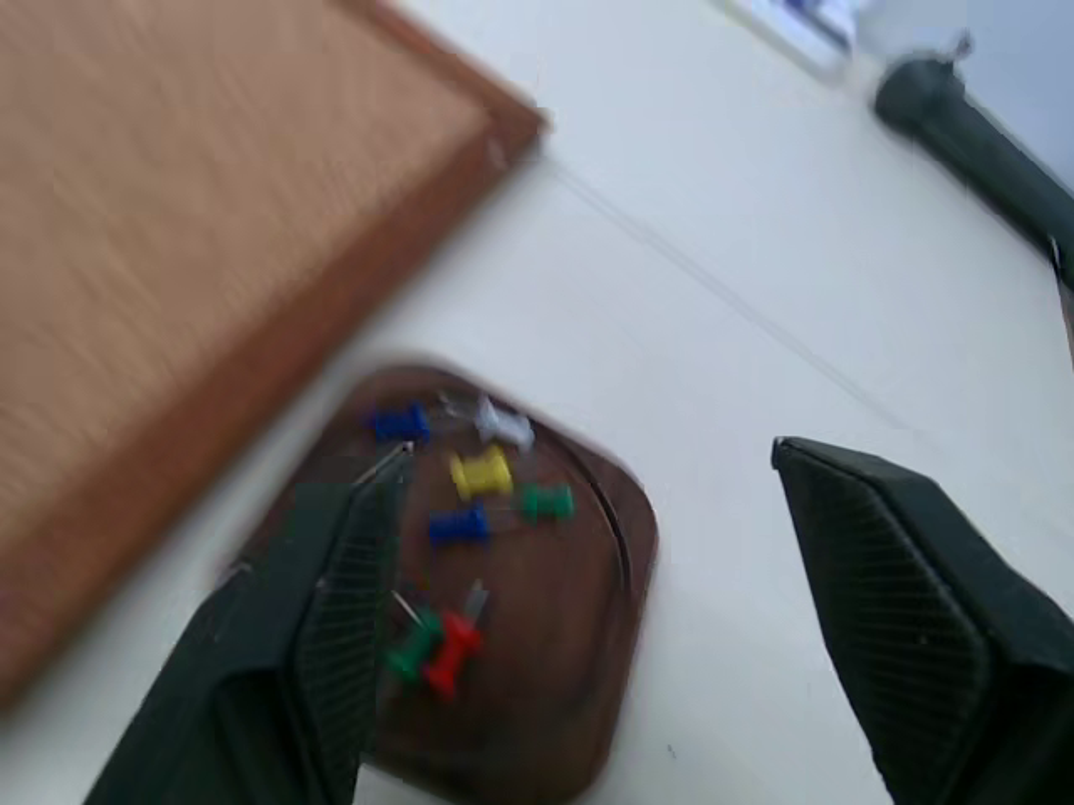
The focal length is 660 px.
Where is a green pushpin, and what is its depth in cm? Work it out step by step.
Position in the image: (539, 502)
Endpoints: (519, 503), (573, 503)
Apparent span = 573 - 519 = 54 px
Actual span ≈ 1.5 cm
Distance from the camera = focal length * actual span / apparent span = 660 * 1.5 / 54 = 18.3 cm
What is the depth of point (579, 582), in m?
0.171
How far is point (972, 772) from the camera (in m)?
0.062
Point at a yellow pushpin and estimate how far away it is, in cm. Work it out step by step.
Position in the image: (487, 473)
Endpoints: (453, 480), (509, 468)
Apparent span = sqrt((509 - 453)^2 + (480 - 468)^2) = 57 px
Actual span ≈ 1.5 cm
Distance from the camera = focal length * actual span / apparent span = 660 * 1.5 / 57 = 17.4 cm
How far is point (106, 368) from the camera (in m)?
0.137
